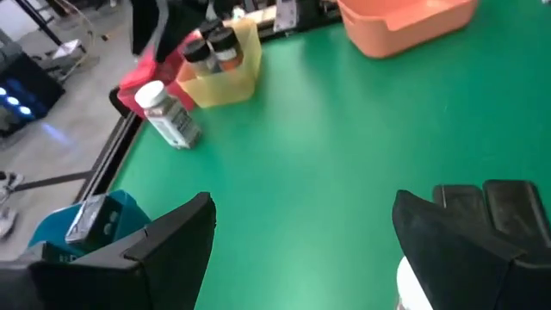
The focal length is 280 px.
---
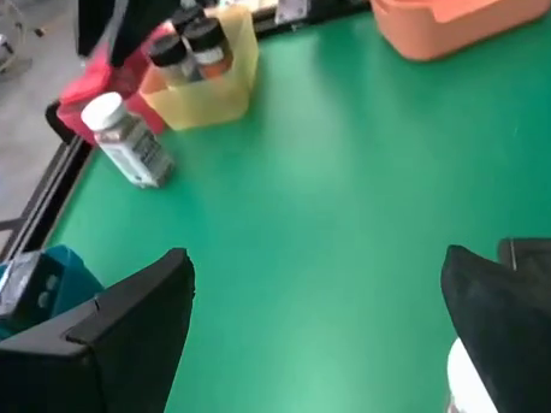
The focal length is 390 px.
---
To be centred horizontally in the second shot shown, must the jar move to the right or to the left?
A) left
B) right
B)
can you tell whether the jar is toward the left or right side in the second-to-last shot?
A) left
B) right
A)
